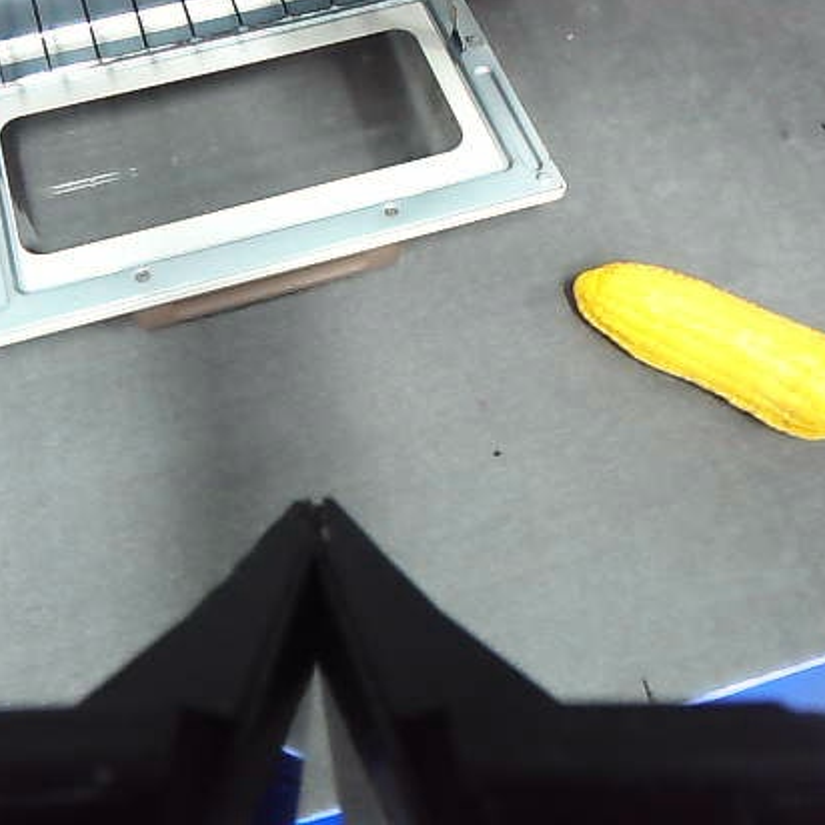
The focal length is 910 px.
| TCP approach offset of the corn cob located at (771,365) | 10.6 inches. |
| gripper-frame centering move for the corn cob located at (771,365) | Right: 7.9 inches, down: 3.1 inches. |
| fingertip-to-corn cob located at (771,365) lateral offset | Right: 7.9 inches. |
